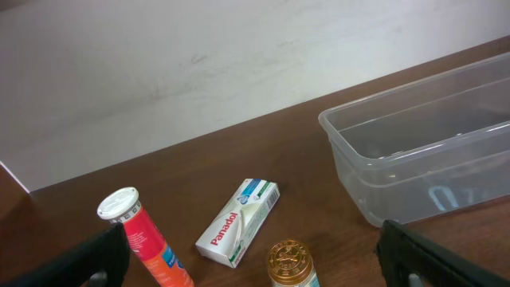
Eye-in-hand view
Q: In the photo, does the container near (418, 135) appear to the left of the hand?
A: No.
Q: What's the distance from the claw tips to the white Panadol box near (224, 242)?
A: Approx. 20.9 centimetres.
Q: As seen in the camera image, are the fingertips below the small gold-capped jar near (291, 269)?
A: No.
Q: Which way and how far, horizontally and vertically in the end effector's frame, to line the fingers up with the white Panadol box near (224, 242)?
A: 3.5 centimetres to the left and 15.3 centimetres down.
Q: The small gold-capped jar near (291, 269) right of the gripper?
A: Yes.
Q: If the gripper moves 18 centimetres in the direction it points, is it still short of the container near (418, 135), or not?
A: Yes.
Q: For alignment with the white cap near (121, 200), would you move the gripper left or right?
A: Left.
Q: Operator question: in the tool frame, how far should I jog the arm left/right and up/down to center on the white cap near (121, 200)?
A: 10.5 centimetres to the left and 5.7 centimetres down.
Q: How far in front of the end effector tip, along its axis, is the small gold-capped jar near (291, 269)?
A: Approx. 7.0 centimetres.
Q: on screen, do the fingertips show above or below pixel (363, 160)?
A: Below.
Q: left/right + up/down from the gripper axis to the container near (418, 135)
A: 22.5 centimetres to the right and 7.4 centimetres down.
